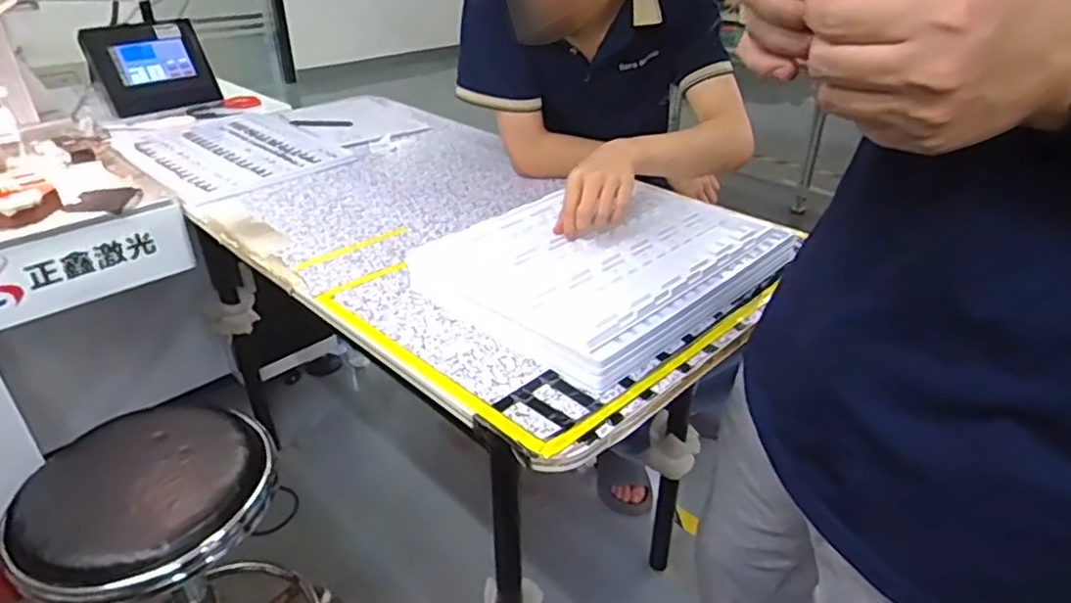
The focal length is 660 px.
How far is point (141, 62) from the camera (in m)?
1.471
